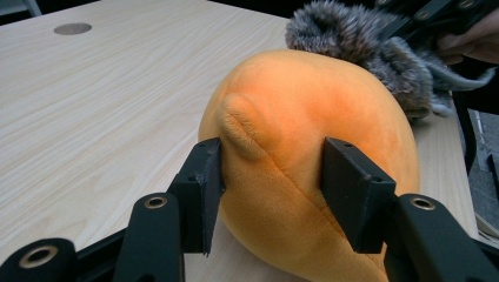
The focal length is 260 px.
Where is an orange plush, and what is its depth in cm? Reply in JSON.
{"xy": [305, 153], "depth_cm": 9.1}
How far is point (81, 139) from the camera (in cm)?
21.4
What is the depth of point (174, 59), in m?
0.325
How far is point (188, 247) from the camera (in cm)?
7.4
